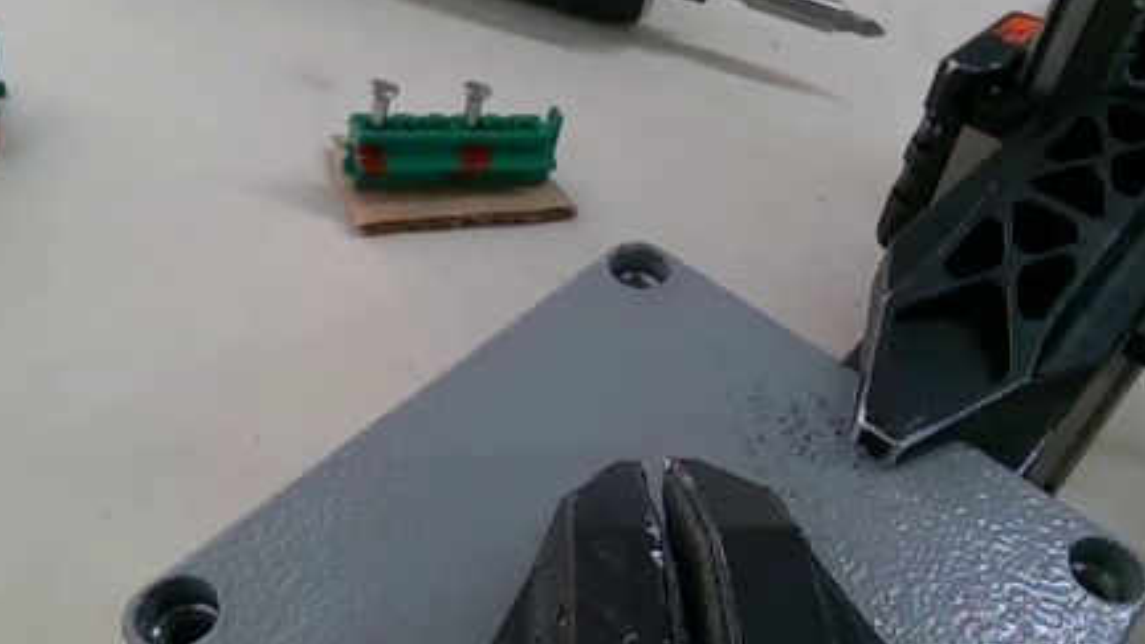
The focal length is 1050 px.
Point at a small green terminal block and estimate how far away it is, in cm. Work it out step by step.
Position in the image: (406, 149)
Endpoints: (345, 153), (554, 147)
Apparent span = √((554 − 345)² + (153 − 147)²) = 209 px
Actual span ≈ 4.6 cm
Depth = focal length × actual span / apparent span = 1050 × 4.6 / 209 = 23.1 cm
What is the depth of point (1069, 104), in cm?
15.1
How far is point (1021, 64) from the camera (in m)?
0.160
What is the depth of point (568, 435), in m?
0.115
